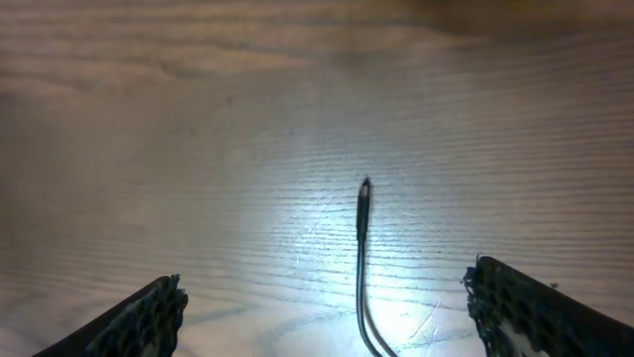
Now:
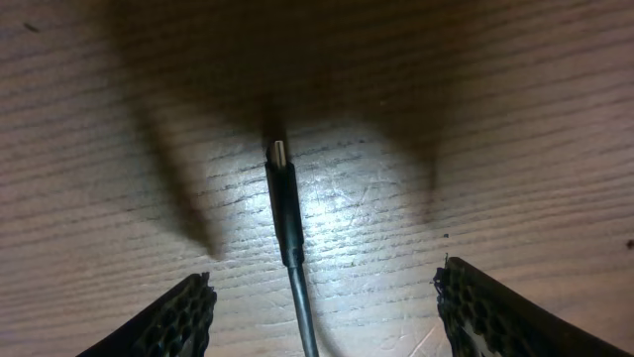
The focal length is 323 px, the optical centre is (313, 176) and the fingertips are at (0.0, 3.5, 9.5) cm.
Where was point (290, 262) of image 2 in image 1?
[360, 248]
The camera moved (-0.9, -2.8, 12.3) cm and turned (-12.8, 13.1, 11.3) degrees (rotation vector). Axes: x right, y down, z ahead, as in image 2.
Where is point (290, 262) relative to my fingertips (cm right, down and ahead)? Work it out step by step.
Match in image 1: (360, 248)
Lens distortion: small
Without the rotation = (360, 248) rotated by (12.8, -13.1, -11.3) degrees = (291, 171)
Parallax in y = 171 - 262 = -91 px
Pixels from centre = 171 - 176 = -5 px
Depth = (focal length * move down - pixels from centre * move ahead) / parallax = (323 * (-2.8) - (-5) * 12.3) / (-91) = (-904.4 - (-61.5)) / (-91) = -842.9 / (-91) = 9.3 cm
Right of the camera = (x - centre x) * depth / focal length = (290 - 313) * 9.3 / 323 = -0.7 cm
Down from the camera = (y - centre y) * depth / focal length = (262 - 176) * 9.3 / 323 = 2.5 cm
From the fingertips = (right, down, depth) - fingertips = (-0.7, 2.5, 9.3) - (0.0, 3.5, 9.5) = (-0.7, -1.0, -0.2) cm
Between the fingers? maybe
